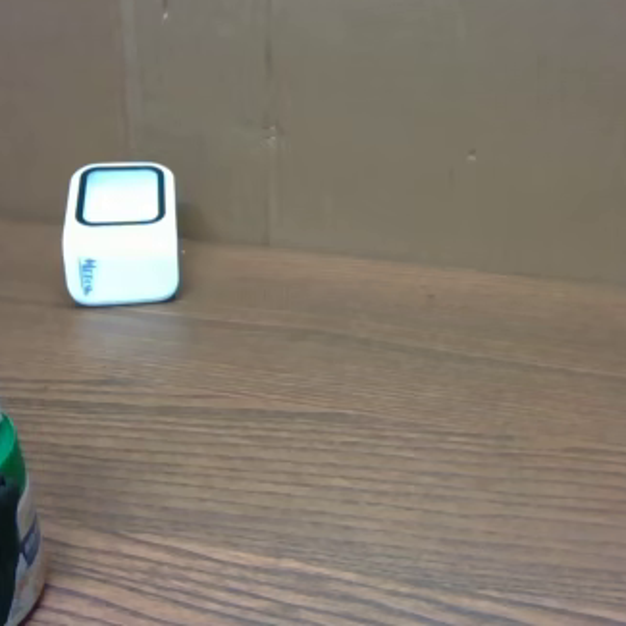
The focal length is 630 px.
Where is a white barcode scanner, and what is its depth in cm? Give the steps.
Position in the image: (118, 234)
Edge pixels: (64, 236), (176, 230)
Apparent span = sqrt((176 - 64)**2 + (236 - 230)**2) = 112 px
Actual span ~ 8.7 cm
Depth = focal length * actual span / apparent span = 630 * 8.7 / 112 = 48.9 cm
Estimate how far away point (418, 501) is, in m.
0.343
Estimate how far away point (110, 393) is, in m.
0.414
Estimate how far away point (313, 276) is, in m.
0.595
